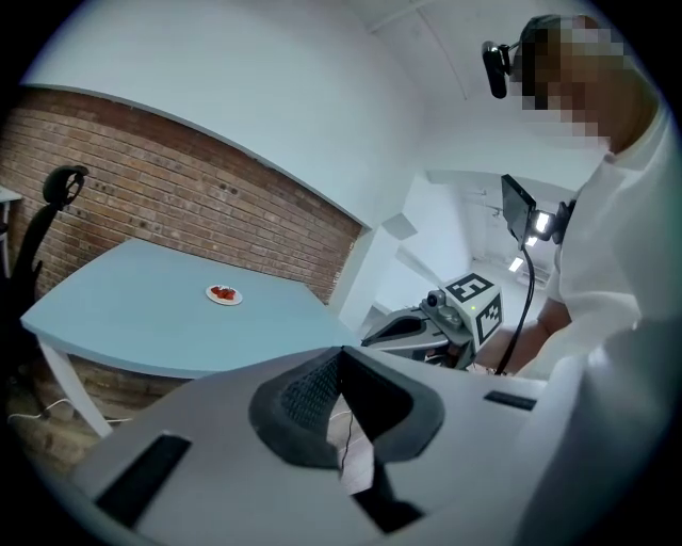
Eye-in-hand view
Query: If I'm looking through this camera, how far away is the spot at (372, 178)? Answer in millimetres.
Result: 1137 millimetres.
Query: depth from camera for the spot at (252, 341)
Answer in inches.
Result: 17.2 inches.
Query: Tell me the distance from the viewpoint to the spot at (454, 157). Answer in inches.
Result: 38.2 inches.
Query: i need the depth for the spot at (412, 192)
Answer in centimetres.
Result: 115.7 centimetres.
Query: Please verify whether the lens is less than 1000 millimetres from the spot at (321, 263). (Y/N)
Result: N.
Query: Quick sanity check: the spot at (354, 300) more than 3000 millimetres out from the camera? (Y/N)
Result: N.
